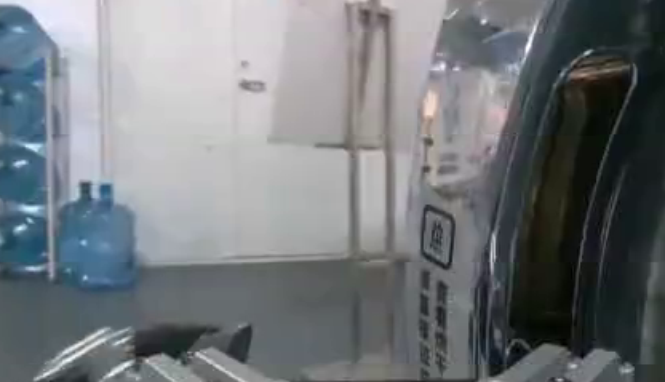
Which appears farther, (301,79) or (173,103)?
(173,103)

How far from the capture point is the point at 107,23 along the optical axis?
2.994 metres

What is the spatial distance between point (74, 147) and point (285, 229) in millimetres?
1257

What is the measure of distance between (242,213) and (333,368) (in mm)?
1666

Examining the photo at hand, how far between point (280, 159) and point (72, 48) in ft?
4.222

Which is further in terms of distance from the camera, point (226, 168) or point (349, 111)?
point (226, 168)

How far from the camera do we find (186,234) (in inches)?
121.47

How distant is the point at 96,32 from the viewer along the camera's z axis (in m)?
2.987

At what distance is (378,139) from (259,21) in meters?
1.871

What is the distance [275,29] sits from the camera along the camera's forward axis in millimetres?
3104

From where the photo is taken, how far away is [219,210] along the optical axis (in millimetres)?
3100

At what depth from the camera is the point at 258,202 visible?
312.1cm

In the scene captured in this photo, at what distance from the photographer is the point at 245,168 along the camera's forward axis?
3104 millimetres

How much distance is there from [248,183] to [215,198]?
0.214 metres

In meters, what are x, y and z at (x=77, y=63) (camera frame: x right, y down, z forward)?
(-1.408, -0.704, 2.974)

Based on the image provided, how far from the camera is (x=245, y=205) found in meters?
3.115

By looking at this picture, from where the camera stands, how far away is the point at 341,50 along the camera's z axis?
1409 mm

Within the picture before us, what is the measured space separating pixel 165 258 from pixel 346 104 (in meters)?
2.004

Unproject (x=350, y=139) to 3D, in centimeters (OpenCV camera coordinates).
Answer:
(5.2, -14.0, 146.7)

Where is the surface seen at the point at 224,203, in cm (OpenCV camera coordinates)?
(-62.6, 7.6, 310.2)
